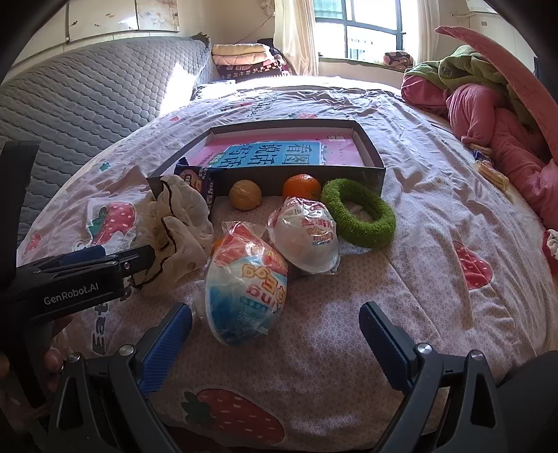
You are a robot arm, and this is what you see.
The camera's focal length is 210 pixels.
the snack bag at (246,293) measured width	0.046 meters
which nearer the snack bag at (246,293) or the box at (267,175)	the snack bag
